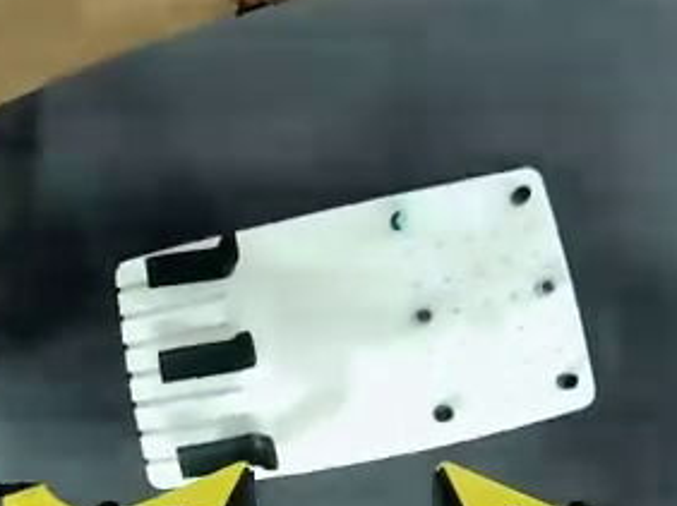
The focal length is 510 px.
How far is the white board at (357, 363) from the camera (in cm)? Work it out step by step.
Real span ≈ 15.9 cm
Edge pixels: (324, 213), (378, 459)
Span in the image = √((378 − 324)² + (459 − 213)²) = 252 px
Distance = focal length × real span ÷ span in the image = 510 × 15.9 ÷ 252 = 32.2 cm
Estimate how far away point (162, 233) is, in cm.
34.0
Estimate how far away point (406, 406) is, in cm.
30.4
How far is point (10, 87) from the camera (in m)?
1.238
